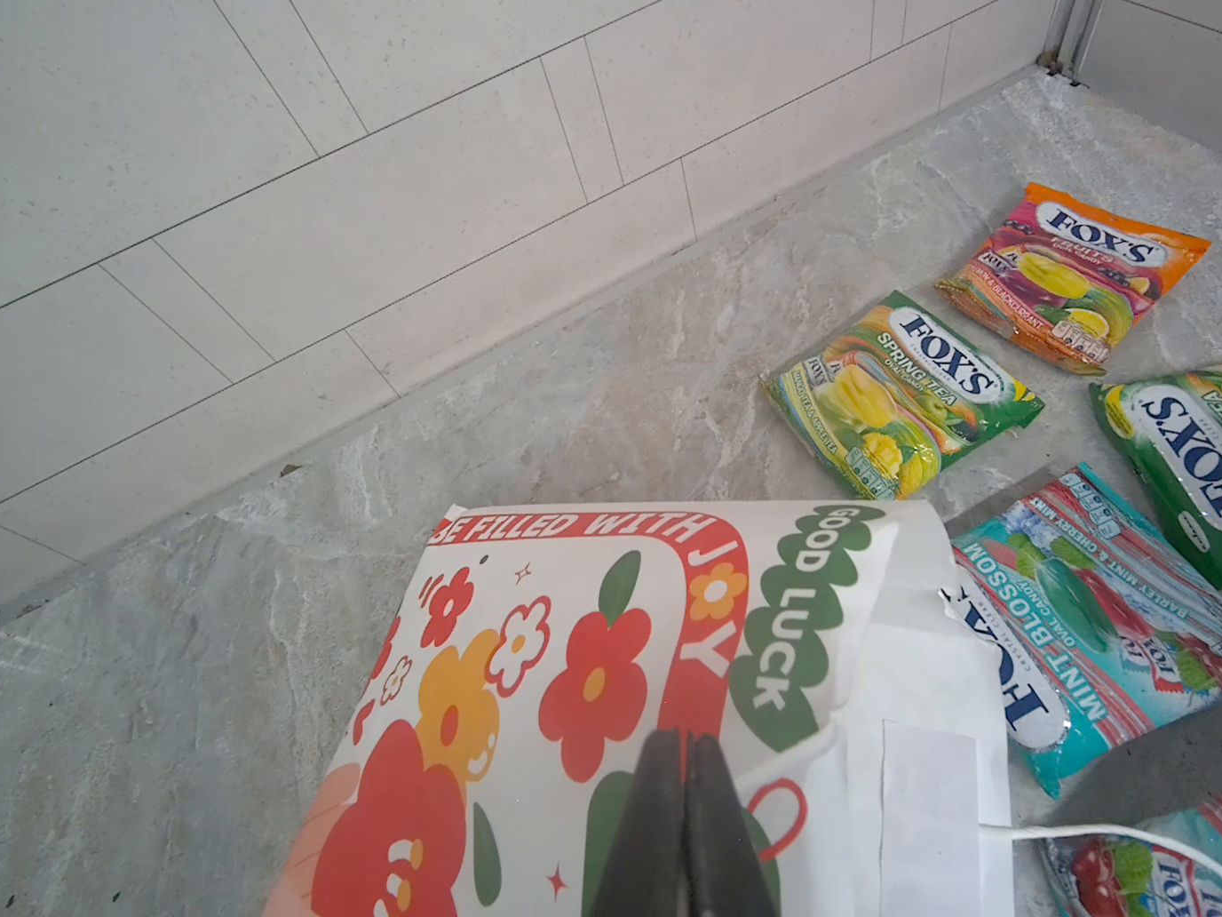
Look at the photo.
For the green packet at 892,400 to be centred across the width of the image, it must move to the left.
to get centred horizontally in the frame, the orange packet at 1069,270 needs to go left.
